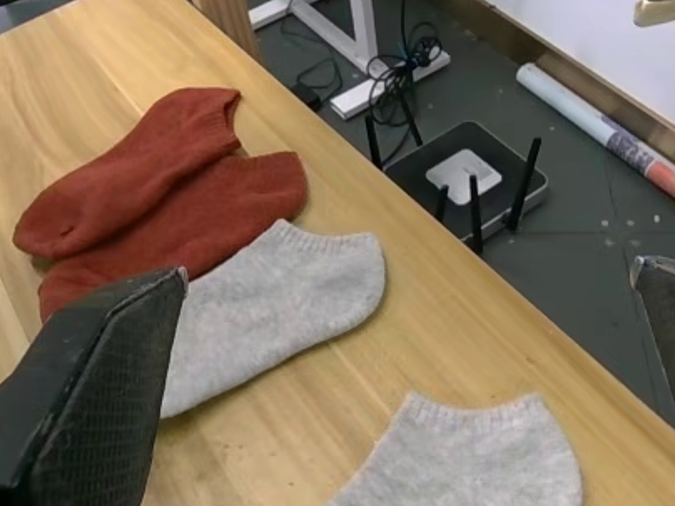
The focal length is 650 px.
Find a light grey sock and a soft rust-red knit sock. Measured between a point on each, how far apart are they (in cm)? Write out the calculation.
Light grey sock: at (463, 498), depth ≈ 28.2 cm
Soft rust-red knit sock: at (181, 136), depth ≈ 46.5 cm
Gap across the image ≈ 24.9 cm
Depth gap = 46.5 - 28.2 = 18.3 cm
Total distance = √(gap across the image² + depth gap²) = √(24.9² + 18.3²) = 30.9 cm
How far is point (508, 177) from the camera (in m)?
1.177
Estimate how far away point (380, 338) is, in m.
0.348
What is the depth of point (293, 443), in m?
0.317
